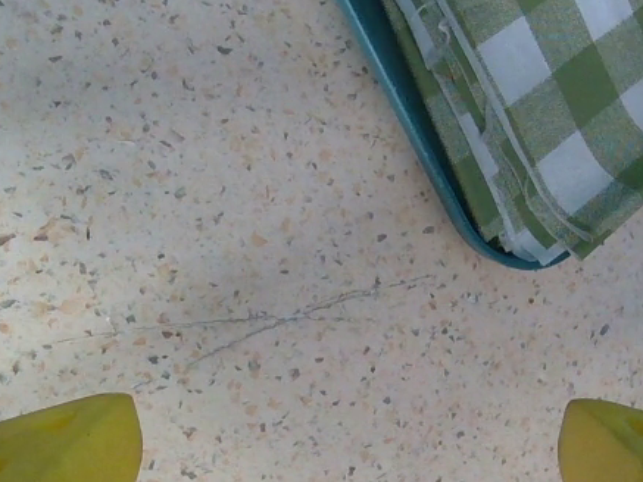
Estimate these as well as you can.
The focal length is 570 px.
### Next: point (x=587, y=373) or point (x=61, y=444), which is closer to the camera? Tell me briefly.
In the comparison between point (x=587, y=373) and point (x=61, y=444), the closer to the camera is point (x=61, y=444).

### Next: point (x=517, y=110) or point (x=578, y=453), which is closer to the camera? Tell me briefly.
In the comparison between point (x=517, y=110) and point (x=578, y=453), the closer to the camera is point (x=578, y=453).

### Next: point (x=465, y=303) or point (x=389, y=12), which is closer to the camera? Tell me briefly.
In the comparison between point (x=465, y=303) and point (x=389, y=12), the closer to the camera is point (x=389, y=12).

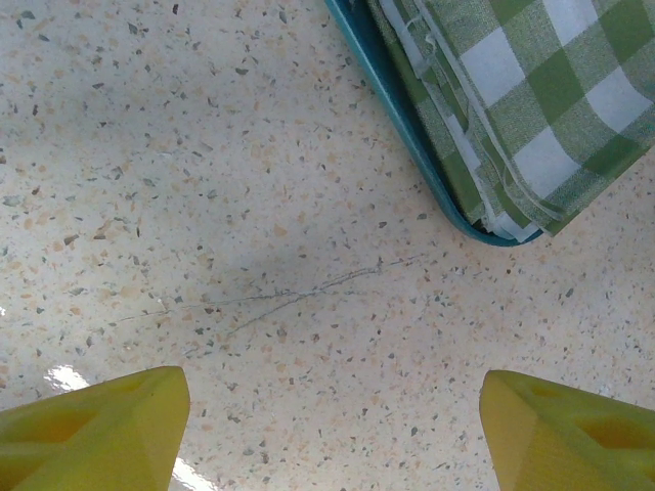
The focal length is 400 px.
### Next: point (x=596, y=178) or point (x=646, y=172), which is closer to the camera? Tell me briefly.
In the comparison between point (x=596, y=178) and point (x=646, y=172), the closer to the camera is point (x=596, y=178).

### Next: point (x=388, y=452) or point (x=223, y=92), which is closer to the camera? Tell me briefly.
In the comparison between point (x=388, y=452) and point (x=223, y=92), the closer to the camera is point (x=223, y=92).

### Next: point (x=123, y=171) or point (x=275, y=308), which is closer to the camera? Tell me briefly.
In the comparison between point (x=123, y=171) and point (x=275, y=308), the closer to the camera is point (x=123, y=171).

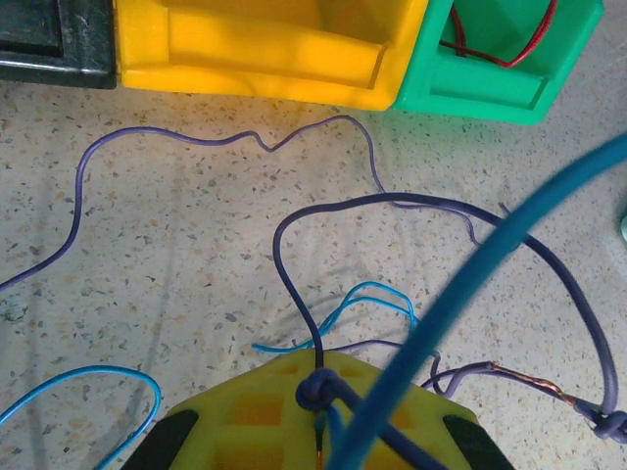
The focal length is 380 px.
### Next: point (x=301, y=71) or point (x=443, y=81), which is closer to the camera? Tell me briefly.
In the comparison between point (x=301, y=71) and point (x=443, y=81), the closer to the camera is point (x=301, y=71).

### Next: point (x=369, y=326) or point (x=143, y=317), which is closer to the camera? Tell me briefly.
In the comparison between point (x=369, y=326) and point (x=143, y=317), the closer to the camera is point (x=143, y=317).

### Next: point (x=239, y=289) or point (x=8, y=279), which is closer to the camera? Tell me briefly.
In the comparison between point (x=239, y=289) and point (x=8, y=279), the closer to the camera is point (x=8, y=279).

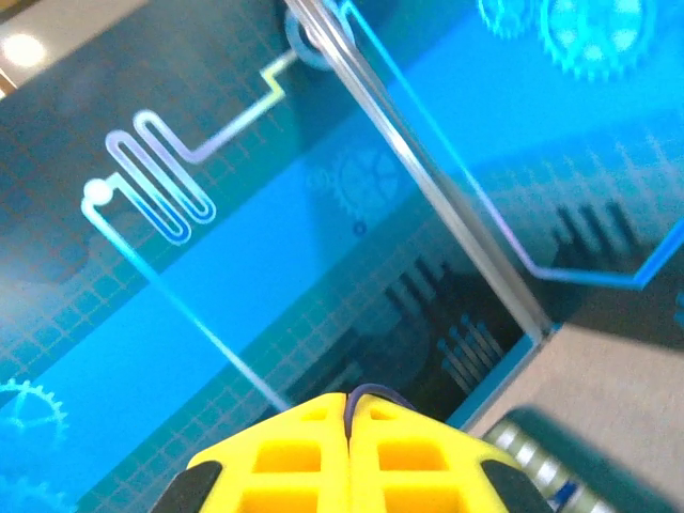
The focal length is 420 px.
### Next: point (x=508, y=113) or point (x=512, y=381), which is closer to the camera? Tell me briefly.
In the comparison between point (x=508, y=113) and point (x=512, y=381), the closer to the camera is point (x=508, y=113).

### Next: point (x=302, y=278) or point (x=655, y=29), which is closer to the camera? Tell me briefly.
In the comparison between point (x=302, y=278) and point (x=655, y=29), the closer to the camera is point (x=655, y=29).

